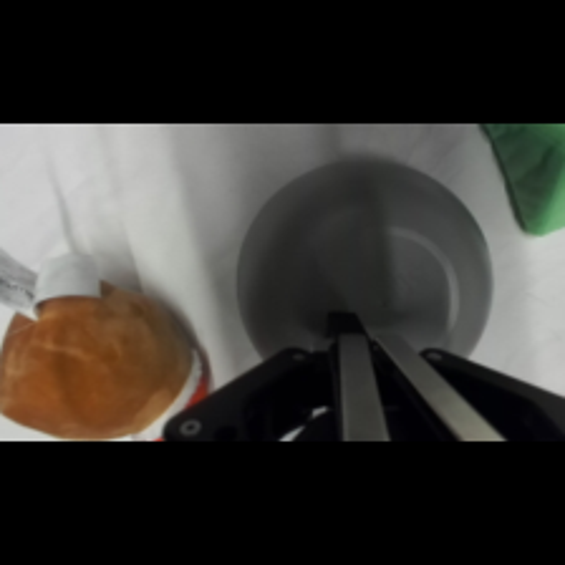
**Question:** Find the bowl and give the pixel.
**Answer:** (x=366, y=258)

**Question:** how far apart the spot at pixel (x=399, y=200) and the spot at pixel (x=369, y=198)
Answer in metres. Reply in plain English.
**Answer:** I'd say 0.018 meters.

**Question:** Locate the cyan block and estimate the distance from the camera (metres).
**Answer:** I can't tell, because I don't see any cyan block.

